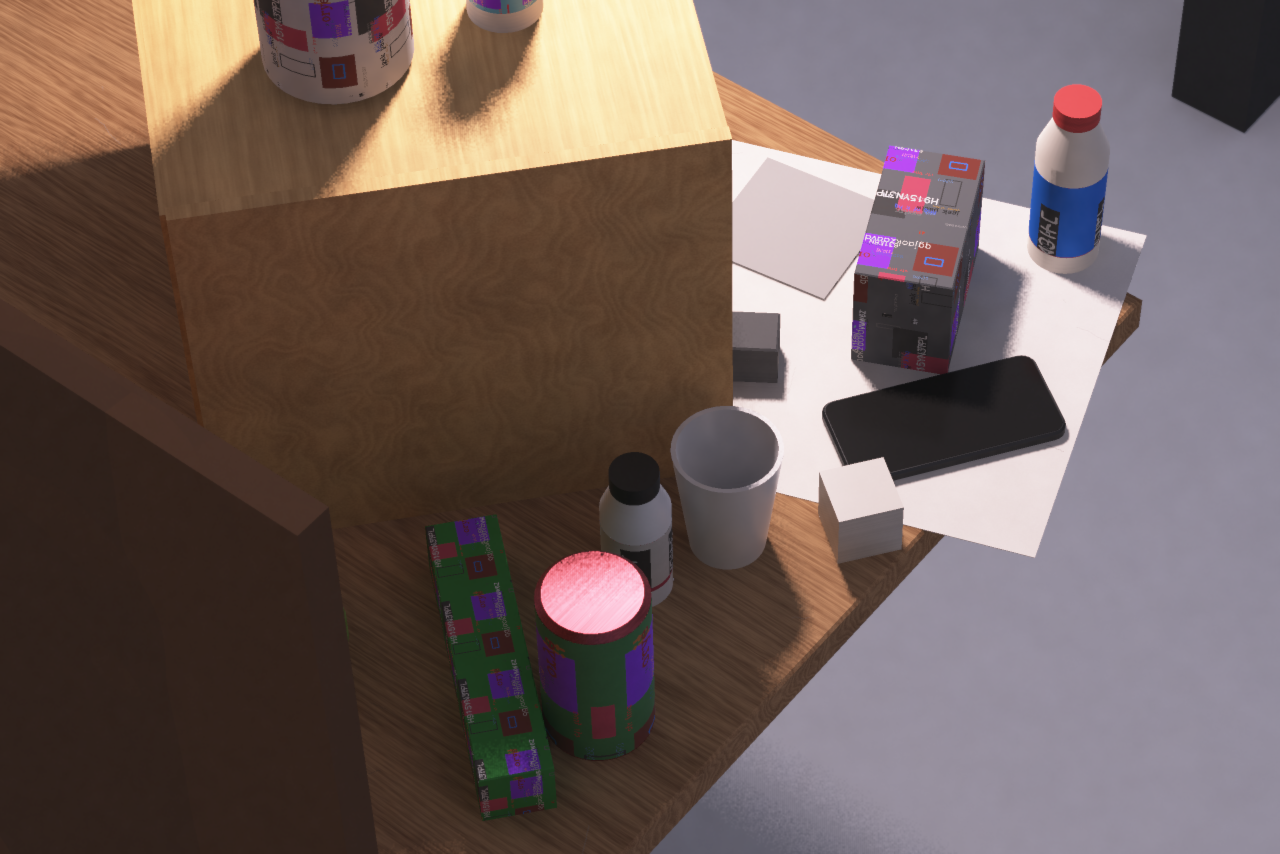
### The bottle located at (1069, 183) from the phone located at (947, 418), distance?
0.17m

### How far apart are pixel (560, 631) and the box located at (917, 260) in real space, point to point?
0.38m

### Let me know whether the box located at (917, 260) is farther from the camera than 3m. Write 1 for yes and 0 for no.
0

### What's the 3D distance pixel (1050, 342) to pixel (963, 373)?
0.07m

